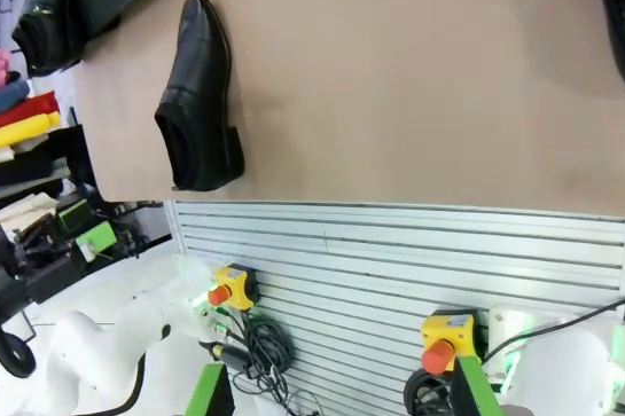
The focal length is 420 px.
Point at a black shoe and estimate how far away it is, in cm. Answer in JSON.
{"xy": [203, 146], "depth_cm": 49.6}
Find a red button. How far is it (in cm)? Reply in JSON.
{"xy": [440, 354], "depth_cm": 55.1}
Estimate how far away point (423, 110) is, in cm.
38.8
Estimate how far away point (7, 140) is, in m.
1.39
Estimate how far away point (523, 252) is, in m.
0.52
